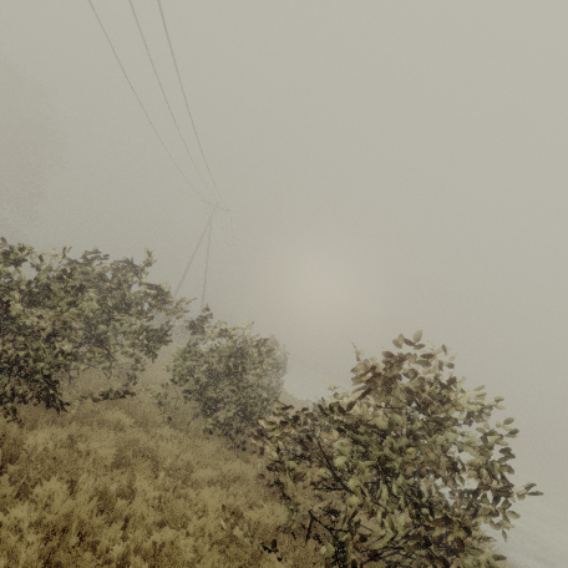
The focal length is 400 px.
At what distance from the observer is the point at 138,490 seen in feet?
19.0

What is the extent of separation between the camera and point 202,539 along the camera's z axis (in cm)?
536

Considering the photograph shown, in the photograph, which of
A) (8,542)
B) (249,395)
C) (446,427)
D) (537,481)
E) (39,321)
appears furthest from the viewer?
(537,481)

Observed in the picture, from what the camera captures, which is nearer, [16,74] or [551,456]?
[16,74]

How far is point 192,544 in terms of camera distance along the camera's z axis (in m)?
5.25

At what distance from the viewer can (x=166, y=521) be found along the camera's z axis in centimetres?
572

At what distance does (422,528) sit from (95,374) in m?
9.90

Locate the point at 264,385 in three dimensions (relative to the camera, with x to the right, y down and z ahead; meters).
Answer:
(-0.62, 3.14, 11.95)

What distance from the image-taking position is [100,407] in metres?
8.09

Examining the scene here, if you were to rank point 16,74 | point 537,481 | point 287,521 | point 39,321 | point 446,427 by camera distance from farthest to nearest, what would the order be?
point 16,74
point 537,481
point 287,521
point 39,321
point 446,427

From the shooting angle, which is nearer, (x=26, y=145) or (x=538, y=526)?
(x=538, y=526)

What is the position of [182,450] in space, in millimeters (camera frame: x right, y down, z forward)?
(-2118, 3479, 8008)

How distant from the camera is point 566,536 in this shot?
664 inches

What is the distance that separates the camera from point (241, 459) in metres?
9.36

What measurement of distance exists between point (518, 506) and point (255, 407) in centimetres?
1739

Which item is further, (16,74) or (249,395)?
(16,74)

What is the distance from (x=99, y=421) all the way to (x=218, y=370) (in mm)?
3060

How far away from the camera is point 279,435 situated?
20.2ft
